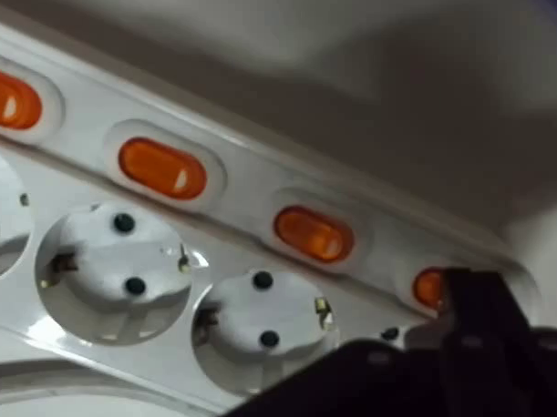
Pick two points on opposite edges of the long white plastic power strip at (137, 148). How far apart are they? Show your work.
Actual size: about 2.7 cm
Edge pixels: (120, 186), (165, 87)
Size in the image = sqrt((165 - 120)^2 + (186 - 87)^2) = 109 px
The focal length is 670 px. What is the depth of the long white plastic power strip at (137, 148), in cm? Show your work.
Depth = focal length * actual size / size in the image = 670 * 2.7 / 109 = 16.6 cm
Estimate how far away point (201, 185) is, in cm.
16.7
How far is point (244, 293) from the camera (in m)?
0.182
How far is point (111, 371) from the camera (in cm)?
17.9
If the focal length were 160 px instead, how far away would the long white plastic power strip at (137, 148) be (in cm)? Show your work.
Depth = focal length * actual size / size in the image = 160 * 2.7 / 109 = 4.0 cm
